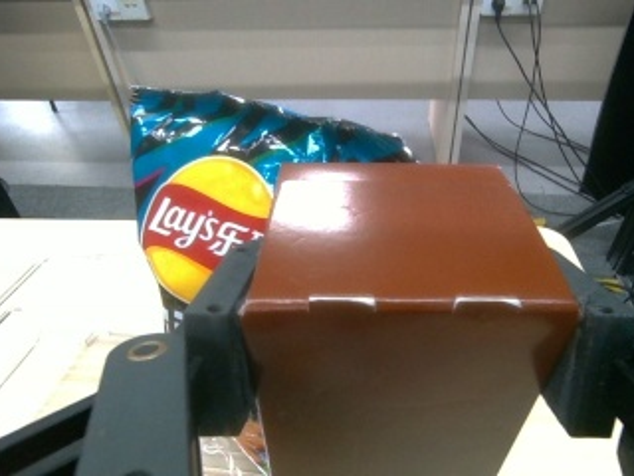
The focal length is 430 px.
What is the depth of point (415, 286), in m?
0.069
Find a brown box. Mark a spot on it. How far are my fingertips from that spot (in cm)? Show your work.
Where the fingertips would meet: pixel (382, 272), depth ≈ 11.2 cm
Brown box: pixel (411, 312), depth ≈ 6.7 cm
Ahead = object depth - fingertip depth = 6.7 - 11.2 = -4.5 cm
Right of the fingertips ≈ 0.1 cm
Down from the fingertips ≈ 0.3 cm
Distance = √(ahead² + right² + down²) = √((-4.5)² + 0.1² + 0.3²) = 4.5 cm
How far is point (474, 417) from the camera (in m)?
0.084
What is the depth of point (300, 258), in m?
0.075
